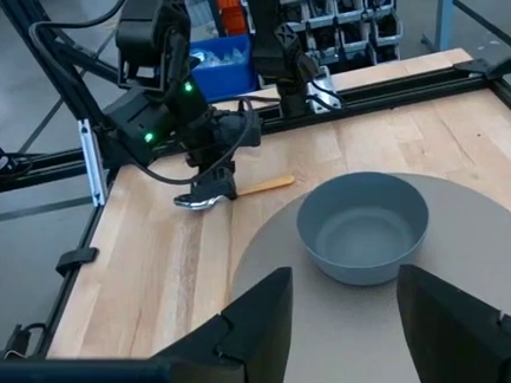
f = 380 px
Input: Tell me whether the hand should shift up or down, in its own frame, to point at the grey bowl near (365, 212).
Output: down
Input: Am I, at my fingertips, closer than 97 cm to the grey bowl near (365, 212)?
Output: yes
